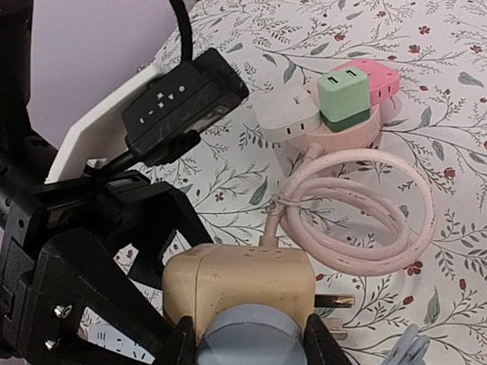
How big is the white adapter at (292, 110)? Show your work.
Actual size ~ 5.3 cm
Opposite edges: (259, 123), (315, 103)
Apparent size = sqrt((315 - 259)**2 + (123 - 103)**2) = 59 px
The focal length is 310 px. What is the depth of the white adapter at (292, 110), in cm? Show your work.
Distance = focal length * actual size / apparent size = 310 * 5.3 / 59 = 27.8 cm
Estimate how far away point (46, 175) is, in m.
0.129
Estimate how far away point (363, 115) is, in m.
0.254
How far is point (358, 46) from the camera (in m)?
0.361
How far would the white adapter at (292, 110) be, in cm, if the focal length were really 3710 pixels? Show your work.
Distance = focal length * actual size / apparent size = 3710 * 5.3 / 59 = 333.3 cm
